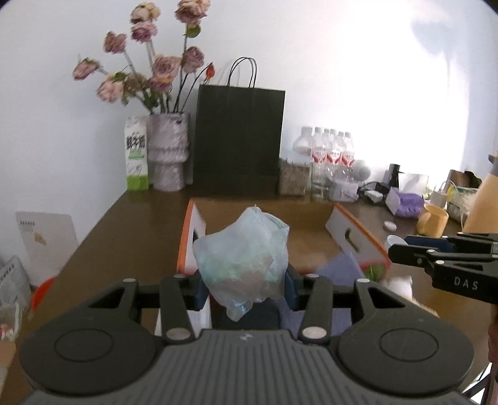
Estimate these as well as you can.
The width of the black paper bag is 25 cm.
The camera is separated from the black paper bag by 64 cm.
